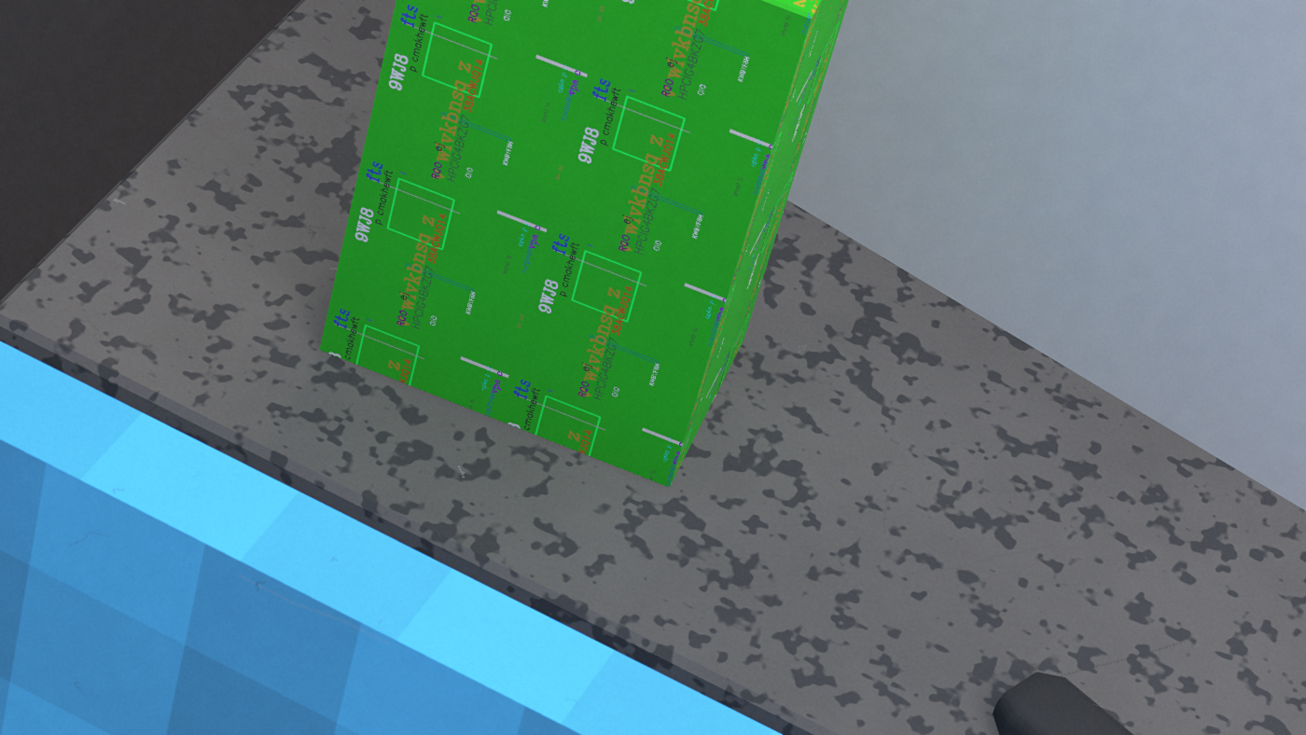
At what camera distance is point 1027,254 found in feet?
3.84

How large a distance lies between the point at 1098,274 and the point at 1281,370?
5.6 cm

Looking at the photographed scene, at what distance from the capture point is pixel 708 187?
104.9 cm

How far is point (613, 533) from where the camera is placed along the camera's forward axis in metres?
1.10

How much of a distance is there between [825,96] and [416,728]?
0.50m

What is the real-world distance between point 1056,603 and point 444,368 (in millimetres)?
169

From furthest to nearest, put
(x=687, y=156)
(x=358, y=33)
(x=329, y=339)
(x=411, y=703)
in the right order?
(x=358, y=33) > (x=329, y=339) > (x=687, y=156) > (x=411, y=703)

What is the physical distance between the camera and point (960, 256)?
46.60 inches

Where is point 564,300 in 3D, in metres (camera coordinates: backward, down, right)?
(-1.085, -0.017, -0.022)

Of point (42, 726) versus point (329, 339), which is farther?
point (329, 339)

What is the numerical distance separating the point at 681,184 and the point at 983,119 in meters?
0.14

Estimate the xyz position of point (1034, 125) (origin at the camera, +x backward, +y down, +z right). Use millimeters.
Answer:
(-1147, -64, 101)

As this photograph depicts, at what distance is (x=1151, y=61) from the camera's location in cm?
111.5

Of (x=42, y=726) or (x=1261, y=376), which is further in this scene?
(x=1261, y=376)

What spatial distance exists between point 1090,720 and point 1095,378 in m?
0.14

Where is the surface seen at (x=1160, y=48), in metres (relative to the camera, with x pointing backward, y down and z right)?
(-1.112, -0.082, 0.131)

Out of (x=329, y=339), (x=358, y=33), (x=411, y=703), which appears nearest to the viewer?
(x=411, y=703)

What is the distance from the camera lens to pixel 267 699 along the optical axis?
0.72 metres

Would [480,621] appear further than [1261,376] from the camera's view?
No

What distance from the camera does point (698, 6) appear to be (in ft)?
3.34

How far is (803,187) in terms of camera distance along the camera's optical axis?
47.38 inches

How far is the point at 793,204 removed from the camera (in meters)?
1.21

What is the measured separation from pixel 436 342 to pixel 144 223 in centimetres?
9.3
